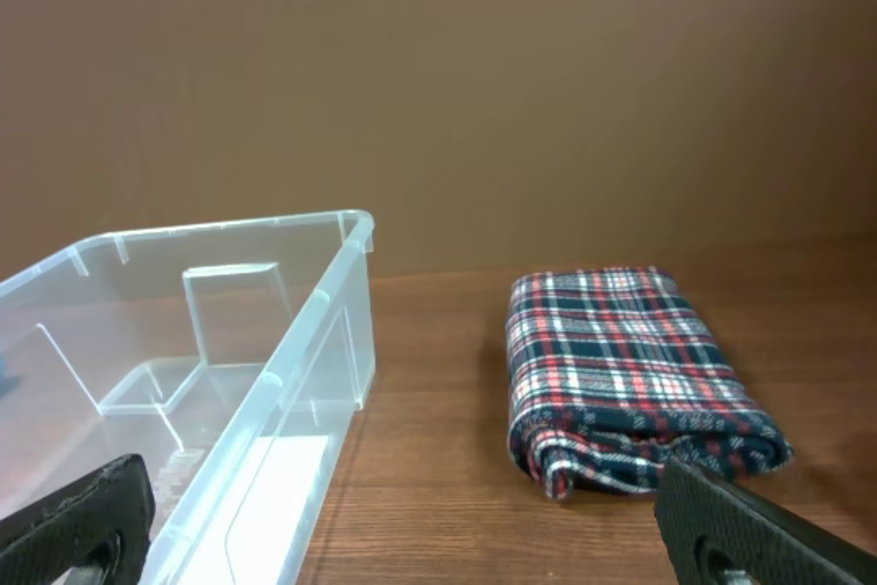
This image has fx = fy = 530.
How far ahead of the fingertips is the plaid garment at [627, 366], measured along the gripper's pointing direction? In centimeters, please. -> 22.2cm.
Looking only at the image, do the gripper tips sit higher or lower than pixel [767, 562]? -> Higher.
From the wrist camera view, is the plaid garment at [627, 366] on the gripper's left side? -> No.
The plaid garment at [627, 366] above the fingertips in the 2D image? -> Yes.
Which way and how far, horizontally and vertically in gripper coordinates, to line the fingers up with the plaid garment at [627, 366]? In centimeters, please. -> 13.6cm to the right and 11.7cm down.
